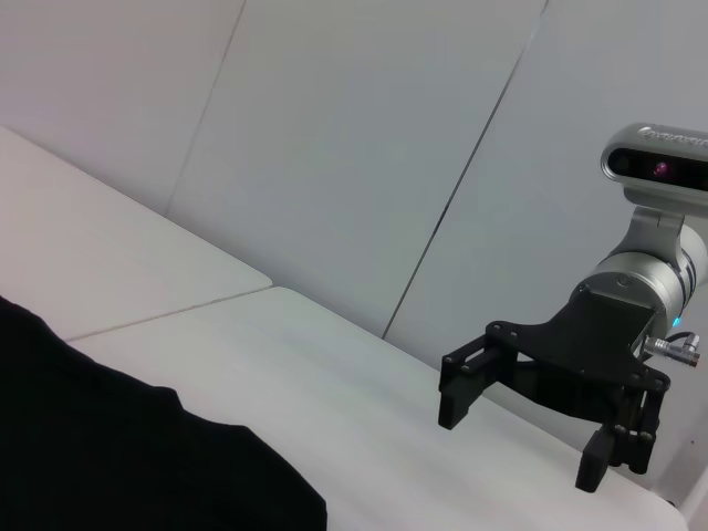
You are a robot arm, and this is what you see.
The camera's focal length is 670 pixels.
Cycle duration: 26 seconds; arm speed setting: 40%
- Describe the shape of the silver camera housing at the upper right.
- It is a long bar with a rounded end.
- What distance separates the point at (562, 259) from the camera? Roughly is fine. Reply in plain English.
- The point at (562, 259) is at a depth of 80 cm.
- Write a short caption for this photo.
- Robot gripper over a white tabletop
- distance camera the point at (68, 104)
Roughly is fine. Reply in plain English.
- Looking through the camera, the point at (68, 104) is about 100 cm away.
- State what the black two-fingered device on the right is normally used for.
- Gripping and picking up objects
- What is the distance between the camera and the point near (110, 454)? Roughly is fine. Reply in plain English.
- The camera is separated from the point near (110, 454) by 44 cm.
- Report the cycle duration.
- 26 seconds
